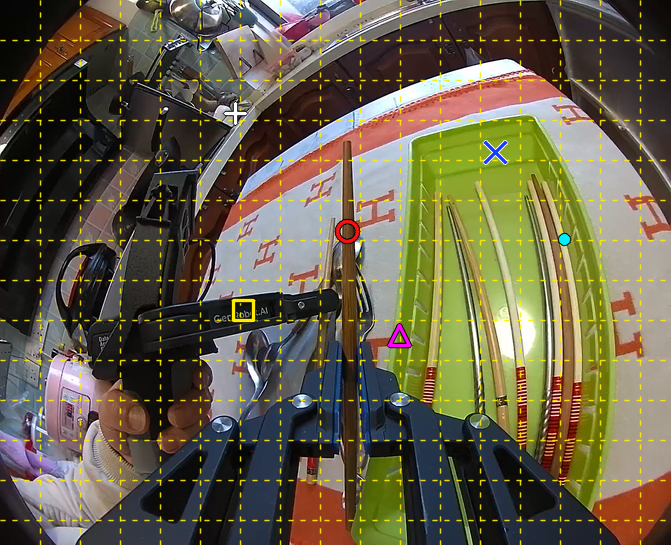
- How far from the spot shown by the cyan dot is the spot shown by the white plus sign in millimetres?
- 1148 mm.
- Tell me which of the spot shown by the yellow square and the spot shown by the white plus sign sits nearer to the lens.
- The spot shown by the yellow square.
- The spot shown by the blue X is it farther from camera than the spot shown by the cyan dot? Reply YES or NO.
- YES.
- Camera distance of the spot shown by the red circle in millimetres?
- 145 mm.
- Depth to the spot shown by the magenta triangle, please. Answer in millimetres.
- 137 mm.
